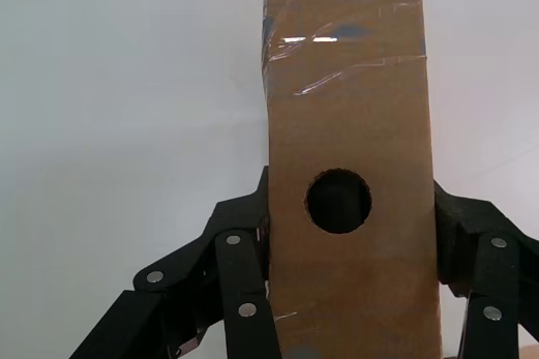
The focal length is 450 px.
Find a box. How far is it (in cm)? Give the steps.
Position in the image: (353, 263)
Opposite edges: (269, 161), (431, 153)
Size in pixels = √((431 - 269)² + (161 - 153)²) = 162 px
Real size ≈ 5.0 cm
Distance from the camera = focal length × real size / size in pixels = 450 × 5.0 / 162 = 13.9 cm
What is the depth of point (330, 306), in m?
0.133
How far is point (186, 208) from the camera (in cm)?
35.7
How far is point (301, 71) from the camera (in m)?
0.141
